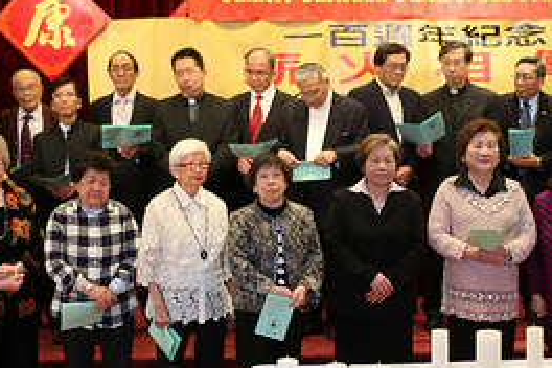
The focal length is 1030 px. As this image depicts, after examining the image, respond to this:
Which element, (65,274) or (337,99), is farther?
(337,99)

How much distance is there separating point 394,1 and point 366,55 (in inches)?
15.3

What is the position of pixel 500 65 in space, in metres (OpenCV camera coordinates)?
(1.47, -0.77, 6.73)

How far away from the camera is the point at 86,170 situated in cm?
449

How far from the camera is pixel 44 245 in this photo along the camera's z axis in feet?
15.4

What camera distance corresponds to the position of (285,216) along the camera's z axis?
4350 millimetres

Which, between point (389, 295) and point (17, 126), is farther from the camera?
point (17, 126)

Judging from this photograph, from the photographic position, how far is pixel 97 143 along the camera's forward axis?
5.69 m

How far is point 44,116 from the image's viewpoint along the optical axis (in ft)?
19.4

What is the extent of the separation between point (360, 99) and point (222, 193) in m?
0.92

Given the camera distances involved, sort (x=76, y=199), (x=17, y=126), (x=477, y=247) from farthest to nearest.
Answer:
(x=17, y=126) > (x=76, y=199) > (x=477, y=247)

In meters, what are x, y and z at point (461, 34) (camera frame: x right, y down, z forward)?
(1.21, -0.97, 6.74)

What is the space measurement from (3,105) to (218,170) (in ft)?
7.98

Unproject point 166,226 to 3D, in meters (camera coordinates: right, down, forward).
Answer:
(-0.46, 0.18, 4.44)

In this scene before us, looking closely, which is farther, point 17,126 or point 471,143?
point 17,126

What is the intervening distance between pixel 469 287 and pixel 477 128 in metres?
0.64

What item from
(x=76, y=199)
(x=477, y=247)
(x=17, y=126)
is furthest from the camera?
(x=17, y=126)

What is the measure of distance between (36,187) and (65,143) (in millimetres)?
304

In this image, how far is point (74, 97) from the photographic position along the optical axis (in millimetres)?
5694

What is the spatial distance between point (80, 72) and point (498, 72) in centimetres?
280

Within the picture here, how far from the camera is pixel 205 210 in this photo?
14.8ft

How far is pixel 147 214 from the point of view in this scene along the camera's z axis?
4.50 metres

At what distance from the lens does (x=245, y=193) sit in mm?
5754
